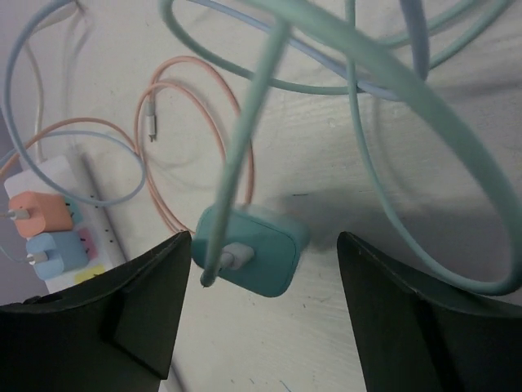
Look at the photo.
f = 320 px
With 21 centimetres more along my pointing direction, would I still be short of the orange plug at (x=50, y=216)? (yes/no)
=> No.
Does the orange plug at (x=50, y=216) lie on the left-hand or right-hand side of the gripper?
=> left
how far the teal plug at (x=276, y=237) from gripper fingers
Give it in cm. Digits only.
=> 2.1
